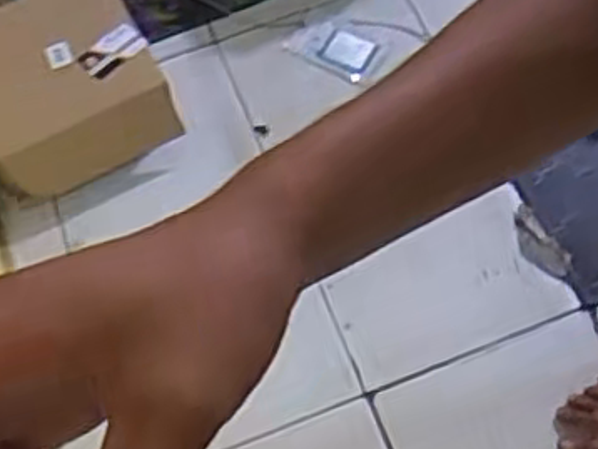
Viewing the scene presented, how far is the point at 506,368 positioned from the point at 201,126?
0.56 m

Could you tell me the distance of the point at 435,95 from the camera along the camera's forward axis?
0.36m

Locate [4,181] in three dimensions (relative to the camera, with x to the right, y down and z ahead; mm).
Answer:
(-413, -61, 1405)

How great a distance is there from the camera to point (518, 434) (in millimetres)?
1234

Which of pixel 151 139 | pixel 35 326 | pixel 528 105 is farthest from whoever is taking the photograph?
pixel 151 139

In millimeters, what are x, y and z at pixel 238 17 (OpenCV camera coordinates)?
(-97, -328, 1571)

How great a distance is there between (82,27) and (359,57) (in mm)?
424

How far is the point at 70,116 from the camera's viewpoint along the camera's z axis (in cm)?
141.3

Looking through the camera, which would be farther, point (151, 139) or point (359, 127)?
point (151, 139)

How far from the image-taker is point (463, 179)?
0.38 meters

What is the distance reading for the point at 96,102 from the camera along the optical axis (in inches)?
55.91

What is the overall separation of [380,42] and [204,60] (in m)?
0.27

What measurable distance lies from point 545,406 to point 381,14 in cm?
65.7

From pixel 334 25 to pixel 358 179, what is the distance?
1.24 meters

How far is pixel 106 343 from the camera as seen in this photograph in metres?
0.28

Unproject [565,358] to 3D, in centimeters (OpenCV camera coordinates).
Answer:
(33.5, 16.7, 127.3)

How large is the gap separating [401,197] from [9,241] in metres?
1.15

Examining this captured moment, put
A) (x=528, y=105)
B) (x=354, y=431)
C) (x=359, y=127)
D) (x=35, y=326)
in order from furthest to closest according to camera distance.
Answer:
(x=354, y=431) > (x=528, y=105) > (x=359, y=127) > (x=35, y=326)

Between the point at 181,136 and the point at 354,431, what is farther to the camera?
the point at 181,136

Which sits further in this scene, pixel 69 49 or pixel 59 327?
pixel 69 49

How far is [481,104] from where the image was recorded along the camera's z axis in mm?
368

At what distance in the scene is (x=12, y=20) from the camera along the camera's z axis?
148.8cm

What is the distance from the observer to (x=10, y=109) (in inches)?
55.75
